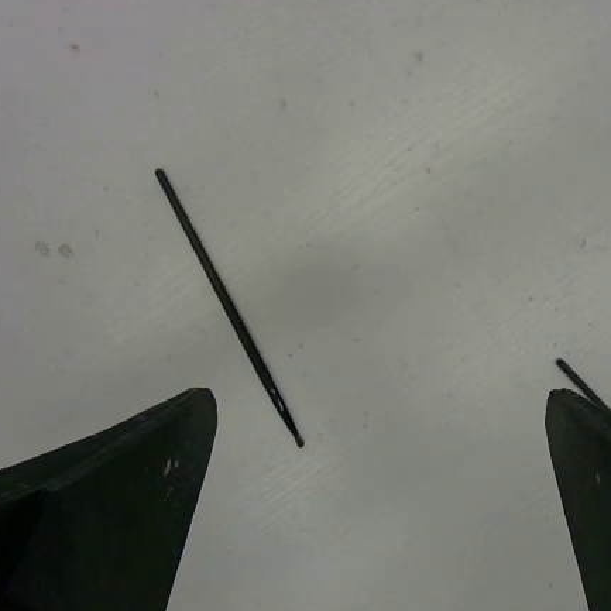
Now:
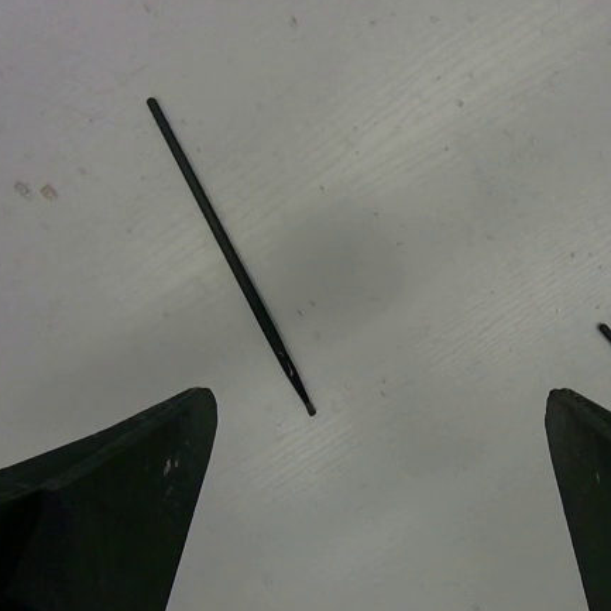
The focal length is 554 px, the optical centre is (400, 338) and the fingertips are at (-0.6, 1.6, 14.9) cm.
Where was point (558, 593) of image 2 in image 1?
[532, 610]
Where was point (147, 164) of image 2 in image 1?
[154, 226]
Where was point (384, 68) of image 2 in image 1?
[362, 141]
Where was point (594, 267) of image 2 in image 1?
[551, 309]
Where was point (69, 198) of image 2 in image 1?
[84, 256]
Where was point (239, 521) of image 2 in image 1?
[231, 548]
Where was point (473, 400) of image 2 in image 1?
[447, 430]
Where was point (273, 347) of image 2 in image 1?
[265, 385]
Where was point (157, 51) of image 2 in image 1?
[165, 129]
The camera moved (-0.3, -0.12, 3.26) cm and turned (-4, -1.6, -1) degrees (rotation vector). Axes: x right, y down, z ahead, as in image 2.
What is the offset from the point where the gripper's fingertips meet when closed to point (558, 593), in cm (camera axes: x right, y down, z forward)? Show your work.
Same point in image 1: (532, 610)
Lens distortion: small
With the camera's turn undone = (532, 610) rotated by (4, 1.6, 1) degrees = (540, 567)
Shift in y = 567 - 593 = -26 px
Pixels from centre = 567 - 338 = 229 px
Depth = (focal length × move down - pixels from centre × move ahead) / shift = (554 × (-0.12) - 229 × 3.26) / (-26) = (-66.48 - 746.54) / (-26) = -813.02 / (-26) = 31.3 cm
Right of the camera = (x - centre x) × depth / focal length = (558 - 400) × 31.3 / 554 = 8.9 cm
Down from the camera = (y - centre y) × depth / focal length = (593 - 338) × 31.3 / 554 = 14.4 cm
Offset = (right, down, depth) - fingertips = (8.9, 14.4, 31.3) - (-0.6, 1.6, 14.9) = (9.5, 12.8, 16.4) cm
Would closing now pinch that exact spot? no
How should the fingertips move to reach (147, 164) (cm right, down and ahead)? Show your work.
Same point in image 1: (154, 226)
Lens distortion: small
With the camera's turn undone = (154, 226) rotated by (4, 1.6, 1) degrees = (171, 183)
Shift in x = 171 - 147 = 24 px
Pixels from centre = 171 - 400 = -229 px
Depth = (focal length × move right - pixels from centre × move ahead) / shift = (554 × (-0.3) - (-229) × 3.26) / 24 = (-166.2 - (-746.54)) / 24 = 580.34 / 24 = 24.2 cm
Right of the camera ≈ -11.2 cm
Down from the camera ≈ -7.7 cm
Offset = (right, down, depth) - fingertips = (-11.2, -7.7, 24.2) - (-0.6, 1.6, 14.9) = (-10.6, -9.3, 9.3) cm
Would closing now pinch that exact spot? no
